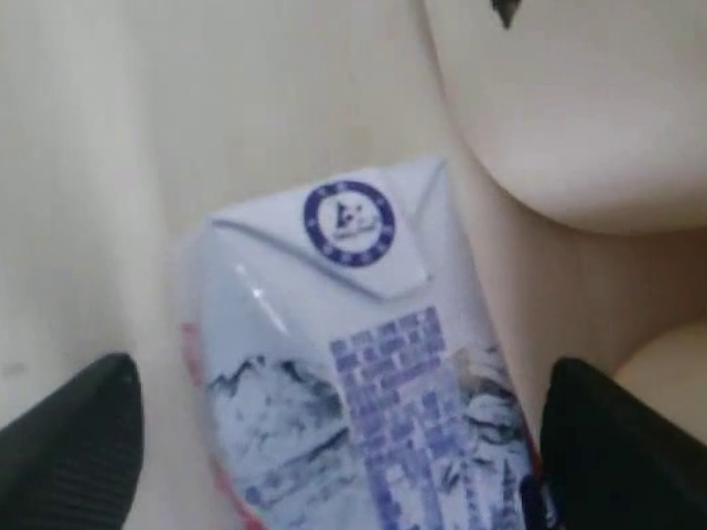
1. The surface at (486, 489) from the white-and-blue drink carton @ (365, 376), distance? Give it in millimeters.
25
